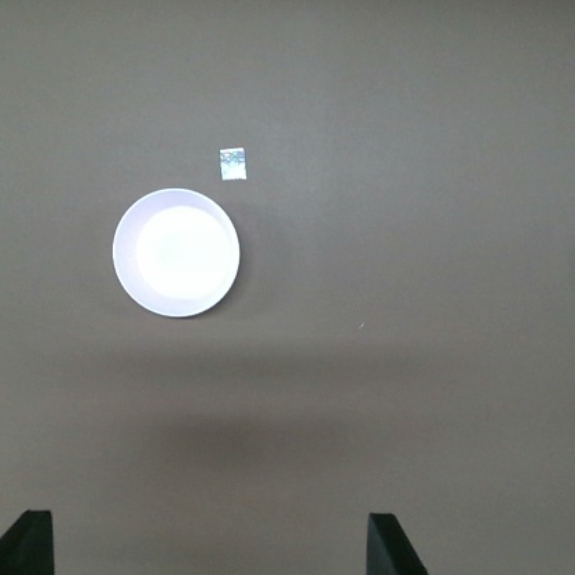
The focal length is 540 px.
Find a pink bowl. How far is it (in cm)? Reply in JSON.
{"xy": [175, 251], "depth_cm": 54.2}
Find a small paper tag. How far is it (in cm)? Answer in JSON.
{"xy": [233, 163], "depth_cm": 52.8}
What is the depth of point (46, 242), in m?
0.55
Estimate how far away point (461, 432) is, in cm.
56.0
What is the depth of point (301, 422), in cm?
56.4
